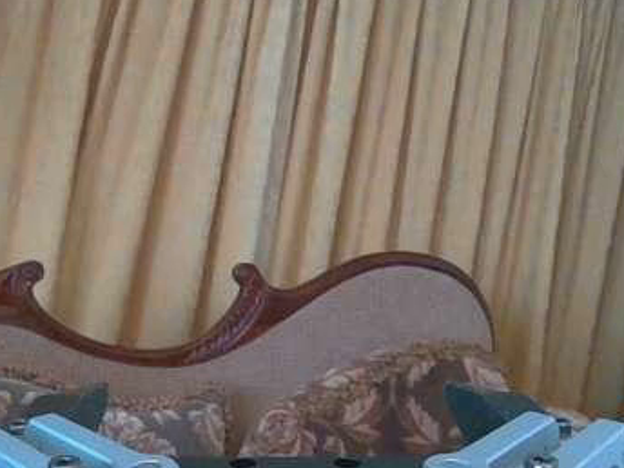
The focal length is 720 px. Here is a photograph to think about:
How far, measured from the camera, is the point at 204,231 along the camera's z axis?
2390 mm

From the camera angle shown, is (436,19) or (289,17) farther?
(436,19)

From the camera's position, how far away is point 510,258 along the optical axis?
294.7cm

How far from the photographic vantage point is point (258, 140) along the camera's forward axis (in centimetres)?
244.2

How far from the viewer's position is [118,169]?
2.313m

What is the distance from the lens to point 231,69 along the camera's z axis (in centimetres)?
241.5

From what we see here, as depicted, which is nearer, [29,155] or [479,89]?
[29,155]

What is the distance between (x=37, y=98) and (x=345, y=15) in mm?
1121

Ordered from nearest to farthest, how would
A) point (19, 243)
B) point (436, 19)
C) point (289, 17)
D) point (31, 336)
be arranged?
1. point (31, 336)
2. point (19, 243)
3. point (289, 17)
4. point (436, 19)

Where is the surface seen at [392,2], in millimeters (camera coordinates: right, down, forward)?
(295, -859, 2687)

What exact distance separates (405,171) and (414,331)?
0.880 m

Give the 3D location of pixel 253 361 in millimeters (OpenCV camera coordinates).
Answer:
(-159, 341, 1901)

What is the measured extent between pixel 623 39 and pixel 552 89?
1.422ft

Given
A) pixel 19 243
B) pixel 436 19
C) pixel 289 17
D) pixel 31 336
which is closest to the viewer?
pixel 31 336

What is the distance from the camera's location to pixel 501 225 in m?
2.903

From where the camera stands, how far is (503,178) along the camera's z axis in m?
2.887

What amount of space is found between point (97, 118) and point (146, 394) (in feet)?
3.260

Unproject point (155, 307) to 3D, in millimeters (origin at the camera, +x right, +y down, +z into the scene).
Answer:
(-529, 248, 2371)

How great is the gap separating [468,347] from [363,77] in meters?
1.161

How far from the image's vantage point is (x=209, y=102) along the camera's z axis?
2.400 meters

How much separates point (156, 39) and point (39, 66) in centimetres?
39.5

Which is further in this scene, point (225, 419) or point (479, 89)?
point (479, 89)

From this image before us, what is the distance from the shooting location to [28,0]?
217.4 cm
